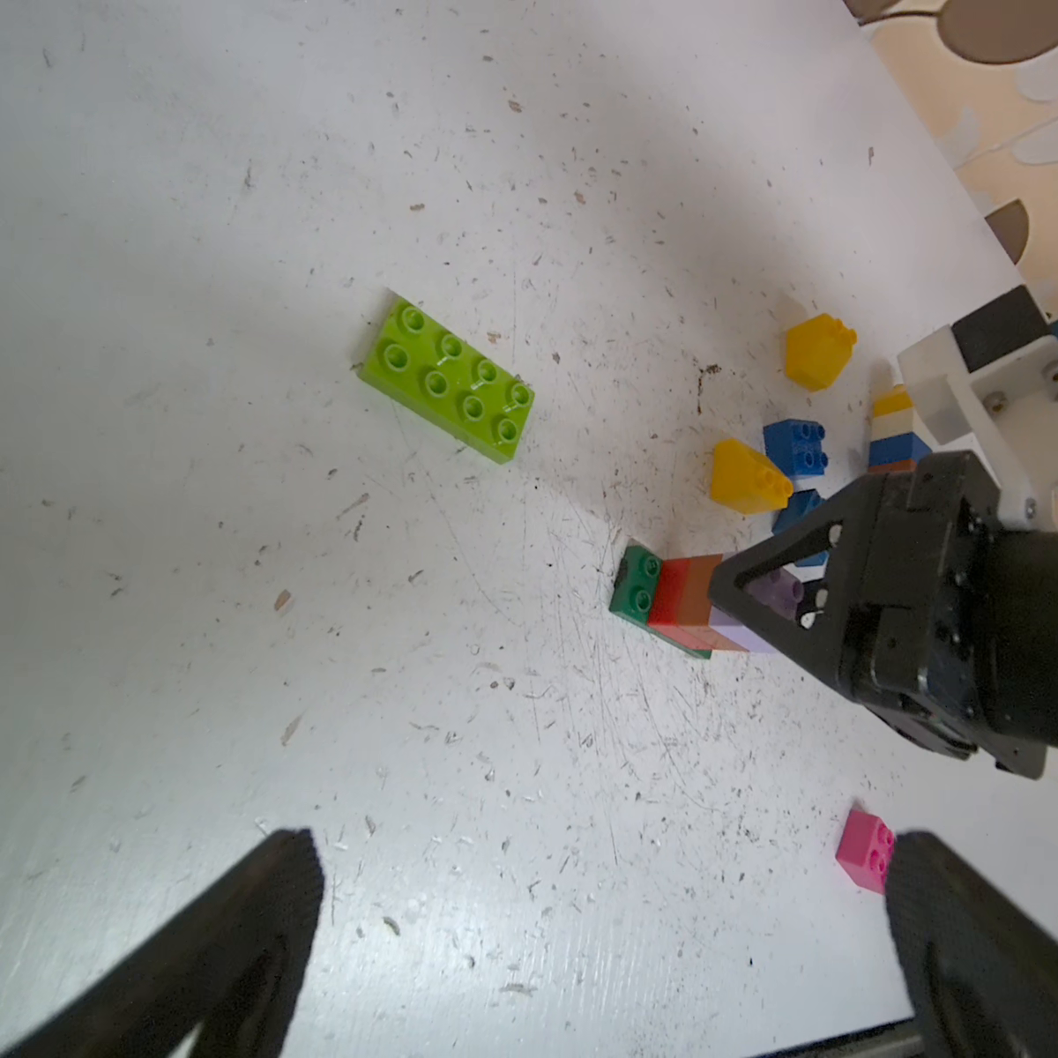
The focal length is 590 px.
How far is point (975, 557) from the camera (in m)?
0.165
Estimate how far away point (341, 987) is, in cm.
19.1
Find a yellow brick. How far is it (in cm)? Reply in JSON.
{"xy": [750, 487], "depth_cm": 31.1}
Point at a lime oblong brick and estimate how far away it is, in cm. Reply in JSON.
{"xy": [421, 365], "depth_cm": 21.9}
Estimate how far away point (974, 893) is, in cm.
7.7
